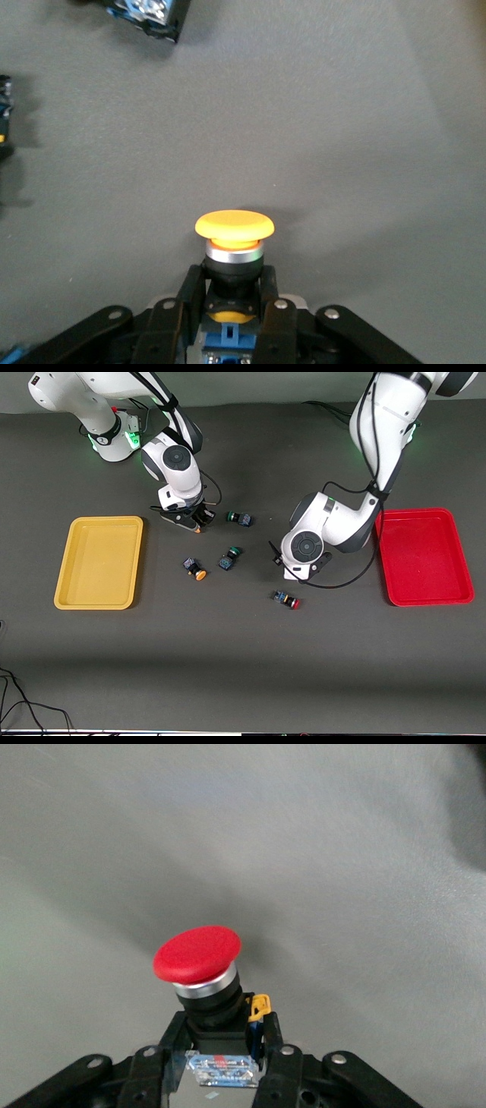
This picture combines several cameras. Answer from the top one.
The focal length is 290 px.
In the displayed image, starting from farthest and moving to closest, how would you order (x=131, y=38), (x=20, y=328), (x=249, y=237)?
(x=20, y=328) → (x=131, y=38) → (x=249, y=237)

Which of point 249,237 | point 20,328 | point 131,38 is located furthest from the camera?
point 20,328

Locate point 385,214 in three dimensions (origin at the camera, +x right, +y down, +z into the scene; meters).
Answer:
(0.089, 0.020, 0.185)

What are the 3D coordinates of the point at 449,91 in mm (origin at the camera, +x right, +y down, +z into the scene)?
(123, -55, 175)

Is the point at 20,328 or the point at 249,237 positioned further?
the point at 20,328

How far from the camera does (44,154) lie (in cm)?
17.6

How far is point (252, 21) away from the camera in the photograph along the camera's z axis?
6.57 inches

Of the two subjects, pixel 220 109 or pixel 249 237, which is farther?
pixel 220 109

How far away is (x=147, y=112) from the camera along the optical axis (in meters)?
0.173

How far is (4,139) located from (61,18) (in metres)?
0.076

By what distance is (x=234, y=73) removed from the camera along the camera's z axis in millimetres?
171

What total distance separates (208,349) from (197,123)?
0.119 m

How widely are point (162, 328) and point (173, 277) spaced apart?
0.092 meters

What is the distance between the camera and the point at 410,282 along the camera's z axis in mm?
192

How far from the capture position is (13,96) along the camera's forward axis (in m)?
0.170

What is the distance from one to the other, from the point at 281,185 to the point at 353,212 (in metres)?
0.049

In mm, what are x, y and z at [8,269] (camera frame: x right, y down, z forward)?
(-151, 55, 186)

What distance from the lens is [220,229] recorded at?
13.8 centimetres

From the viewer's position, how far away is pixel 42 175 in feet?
0.583

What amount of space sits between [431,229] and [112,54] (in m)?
0.223

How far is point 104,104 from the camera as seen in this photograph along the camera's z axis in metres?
0.172

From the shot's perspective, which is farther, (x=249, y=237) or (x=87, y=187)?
(x=87, y=187)

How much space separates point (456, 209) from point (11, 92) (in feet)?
0.916
